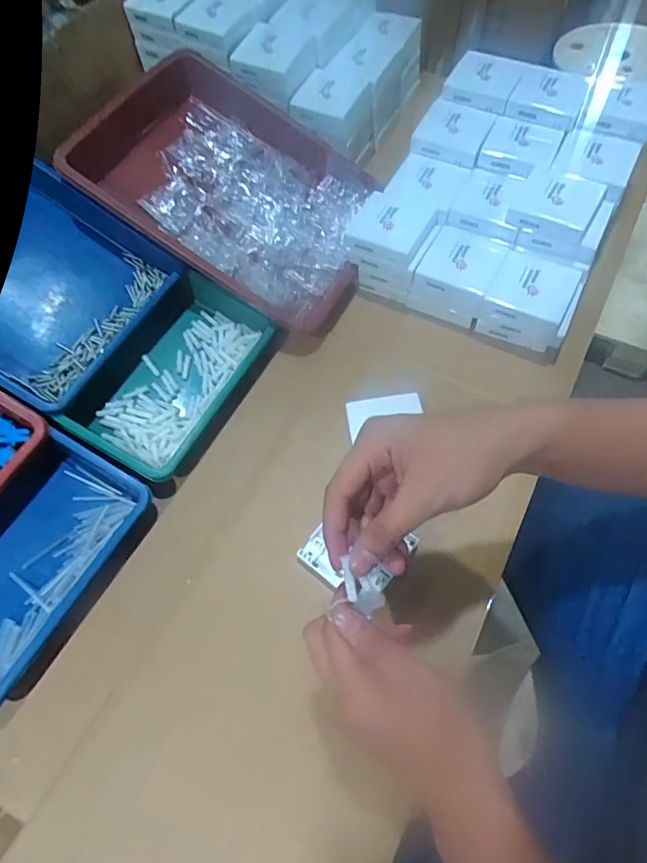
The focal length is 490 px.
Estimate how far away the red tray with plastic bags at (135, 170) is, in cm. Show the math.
Endpoints: (91, 116), (352, 297)
Real size ≈ 40.0 cm
Apparent size = √((352 - 91)² + (297 - 116)²) = 318 px
Distance from the camera = focal length · real size / apparent size = 490 · 40.0 / 318 = 61.6 cm
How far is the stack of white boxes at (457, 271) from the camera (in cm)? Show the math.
Endpoints: (475, 234), (435, 318)
Real size ≈ 11.5 cm
Apparent size = √((475 - 435)² + (318 - 234)²) = 93 px
Distance from the camera = focal length · real size / apparent size = 490 · 11.5 / 93 = 60.6 cm
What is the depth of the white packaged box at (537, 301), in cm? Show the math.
Endpoints: (544, 259), (515, 345)
Real size ≈ 10.8 cm
Apparent size = √((544 - 515)² + (345 - 259)²) = 91 px
Distance from the camera = focal length · real size / apparent size = 490 · 10.8 / 91 = 58.2 cm
